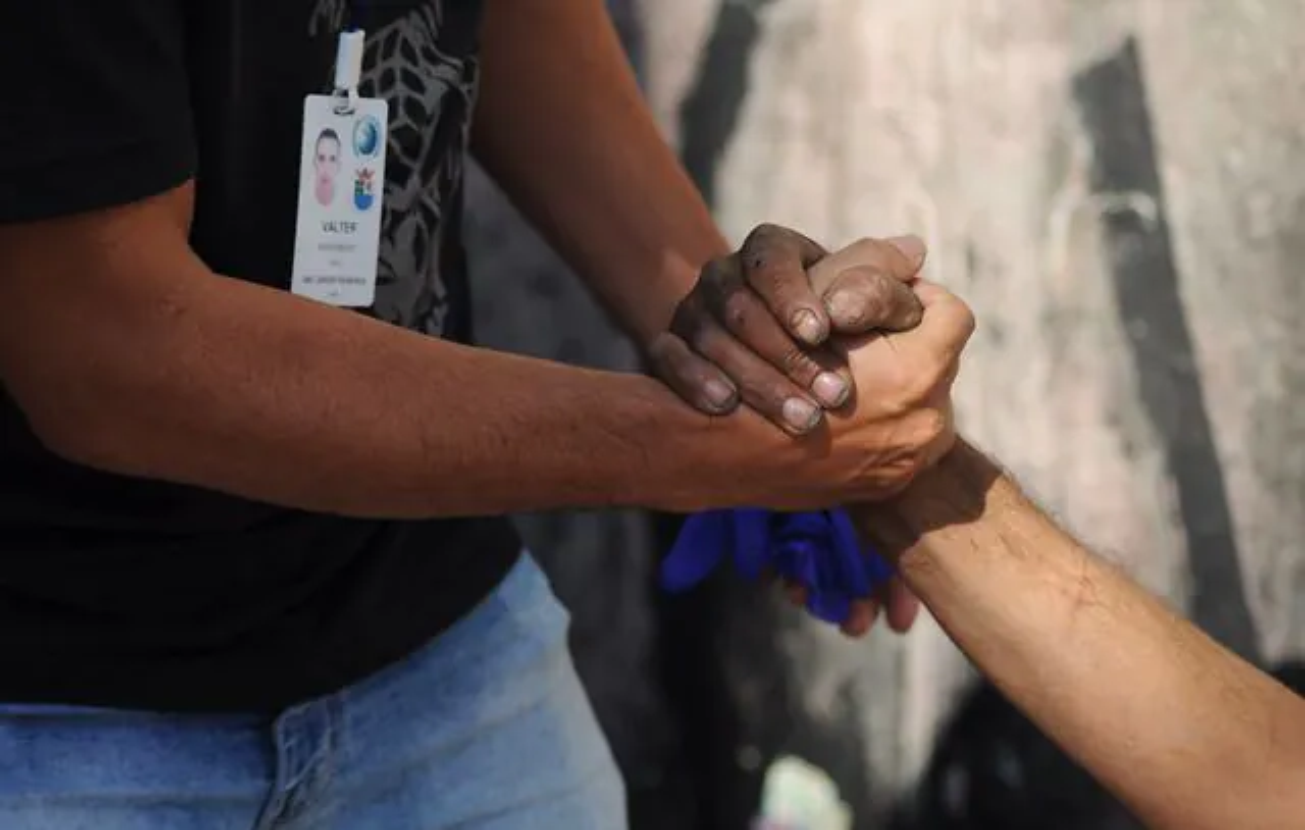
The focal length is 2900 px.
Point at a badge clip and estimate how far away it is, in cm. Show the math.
Location: (349, 70)
Edges: (343, 115), (353, 29)
Apparent span = √((353 - 343)² + (115 - 29)²) = 87 px
Physical span ≈ 3.4 cm
Depth = focal length · physical span / apparent span = 2900 · 3.4 / 87 = 113.3 cm
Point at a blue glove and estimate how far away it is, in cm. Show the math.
Location: (784, 553)
Edges: (675, 541), (892, 569)
Apparent span = √((892 - 675)² + (569 - 541)²) = 219 px
Physical span ≈ 9.5 cm
Depth = focal length · physical span / apparent span = 2900 · 9.5 / 219 = 125.8 cm
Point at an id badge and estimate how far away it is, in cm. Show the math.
Location: (341, 198)
Edges: (333, 304), (359, 33)
Apparent span = √((359 - 333)² + (304 - 33)²) = 272 px
Physical span ≈ 10.6 cm
Depth = focal length · physical span / apparent span = 2900 · 10.6 / 272 = 113.0 cm
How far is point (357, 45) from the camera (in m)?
1.135
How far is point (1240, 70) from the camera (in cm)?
137.7
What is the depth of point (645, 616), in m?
1.533
